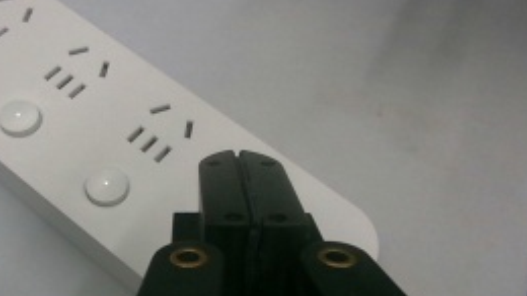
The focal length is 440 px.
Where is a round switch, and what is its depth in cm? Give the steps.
Pixel: (106, 183)
Opposite edges: (86, 187), (128, 187)
Size in the image = 128 - 86 = 42 px
Real size ≈ 1.4 cm
Depth = focal length · real size / size in the image = 440 · 1.4 / 42 = 14.7 cm
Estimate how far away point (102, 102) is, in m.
0.166
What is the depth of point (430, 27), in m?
0.242
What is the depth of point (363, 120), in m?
0.212
